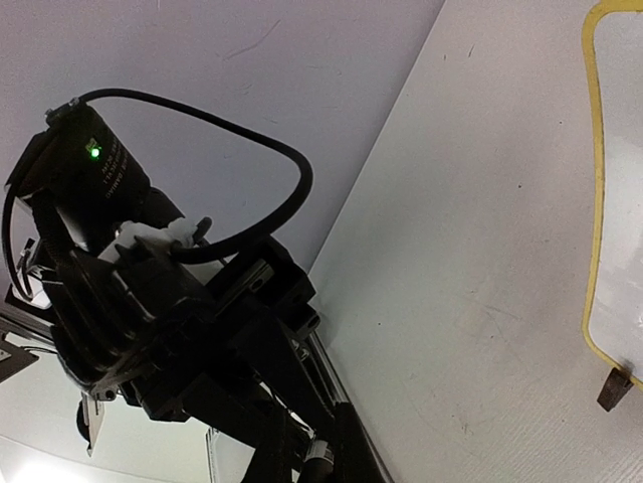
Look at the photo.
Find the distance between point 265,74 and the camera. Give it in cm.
53.6 centimeters.
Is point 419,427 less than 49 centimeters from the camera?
Yes.
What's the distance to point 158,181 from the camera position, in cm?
55.3 centimeters.
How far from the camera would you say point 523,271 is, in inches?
10.9 inches.
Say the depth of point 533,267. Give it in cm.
26.8 centimeters.
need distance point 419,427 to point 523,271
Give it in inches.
7.5 inches.
